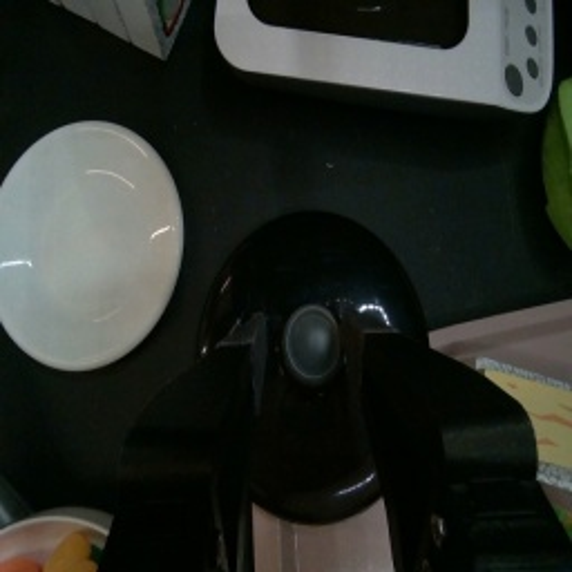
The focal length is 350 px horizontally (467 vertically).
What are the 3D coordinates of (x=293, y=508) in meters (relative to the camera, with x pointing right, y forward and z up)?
(0.003, 0.157, -0.075)

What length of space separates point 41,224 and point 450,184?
0.751ft

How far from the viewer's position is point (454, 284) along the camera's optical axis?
7.70 inches

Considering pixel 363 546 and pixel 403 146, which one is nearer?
pixel 363 546

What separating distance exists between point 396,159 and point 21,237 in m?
0.209

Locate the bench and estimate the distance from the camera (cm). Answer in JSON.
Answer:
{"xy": [336, 135], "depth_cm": 20.8}

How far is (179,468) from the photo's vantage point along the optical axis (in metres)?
0.070

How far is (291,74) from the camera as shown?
0.176 m

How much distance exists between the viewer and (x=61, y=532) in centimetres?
15.5

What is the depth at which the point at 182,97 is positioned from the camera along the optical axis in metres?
0.206

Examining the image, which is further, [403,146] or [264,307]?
[403,146]

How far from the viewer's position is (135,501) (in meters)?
0.069

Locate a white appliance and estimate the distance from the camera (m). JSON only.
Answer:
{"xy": [380, 45], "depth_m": 0.180}

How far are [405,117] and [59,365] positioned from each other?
0.708 ft

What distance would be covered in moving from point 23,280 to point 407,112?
225mm

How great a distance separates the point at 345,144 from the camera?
20.7 cm

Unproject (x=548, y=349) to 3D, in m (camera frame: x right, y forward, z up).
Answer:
(0.143, 0.190, -0.027)

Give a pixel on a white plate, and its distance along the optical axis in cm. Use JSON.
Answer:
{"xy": [90, 235], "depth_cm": 18.6}

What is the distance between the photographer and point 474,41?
0.182 m
